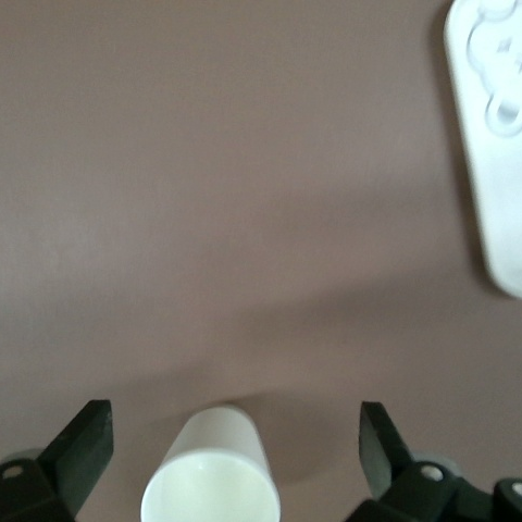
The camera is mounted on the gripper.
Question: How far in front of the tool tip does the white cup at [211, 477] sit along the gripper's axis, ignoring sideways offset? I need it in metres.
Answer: ~0.063 m

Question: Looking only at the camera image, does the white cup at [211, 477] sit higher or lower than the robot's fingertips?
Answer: lower

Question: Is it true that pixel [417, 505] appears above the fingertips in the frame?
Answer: no

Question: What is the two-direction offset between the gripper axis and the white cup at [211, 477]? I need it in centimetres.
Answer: left 1.8 cm; down 6.1 cm

